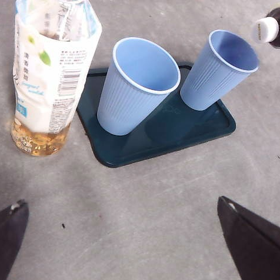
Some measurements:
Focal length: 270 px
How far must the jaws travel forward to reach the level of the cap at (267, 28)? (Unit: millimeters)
321 mm.
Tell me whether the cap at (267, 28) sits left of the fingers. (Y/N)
N.
